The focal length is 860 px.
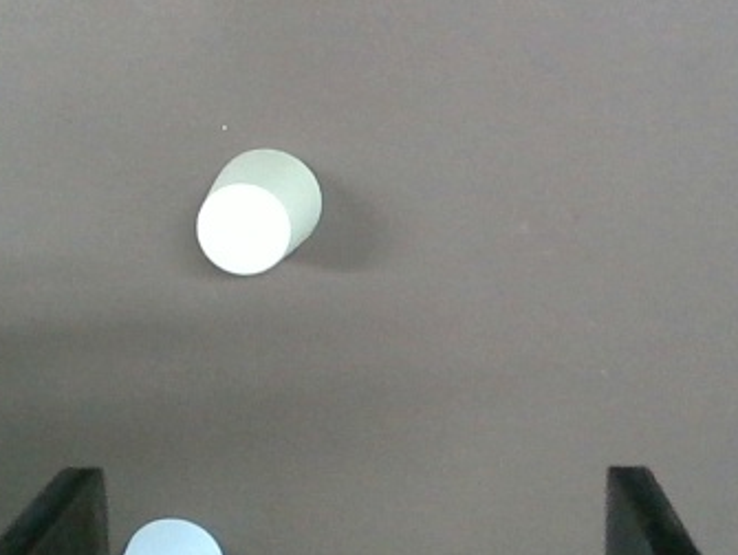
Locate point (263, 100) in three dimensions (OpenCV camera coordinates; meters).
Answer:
(-0.071, -0.120, 0.571)

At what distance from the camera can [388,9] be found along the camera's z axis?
0.549 meters

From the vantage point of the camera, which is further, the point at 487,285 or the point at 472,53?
the point at 487,285

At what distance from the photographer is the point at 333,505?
2.132 feet

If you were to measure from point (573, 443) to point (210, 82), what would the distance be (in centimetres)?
36.3

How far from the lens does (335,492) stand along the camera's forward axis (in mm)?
647

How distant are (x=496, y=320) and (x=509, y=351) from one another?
0.025m

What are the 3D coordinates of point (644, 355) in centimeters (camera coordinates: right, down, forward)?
(19.5, 5.5, 60.4)

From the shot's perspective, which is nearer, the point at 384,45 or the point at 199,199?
the point at 384,45

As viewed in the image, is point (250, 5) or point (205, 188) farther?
point (205, 188)

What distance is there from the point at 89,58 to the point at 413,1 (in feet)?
0.728

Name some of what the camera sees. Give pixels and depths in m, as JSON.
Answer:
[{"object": "green cup", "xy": [258, 214], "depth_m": 0.489}]

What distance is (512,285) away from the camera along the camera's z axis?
0.596 metres

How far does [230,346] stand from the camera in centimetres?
62.1

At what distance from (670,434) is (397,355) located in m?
0.206

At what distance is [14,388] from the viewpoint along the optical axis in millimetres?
640

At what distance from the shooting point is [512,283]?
0.595 m

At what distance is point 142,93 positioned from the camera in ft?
1.884
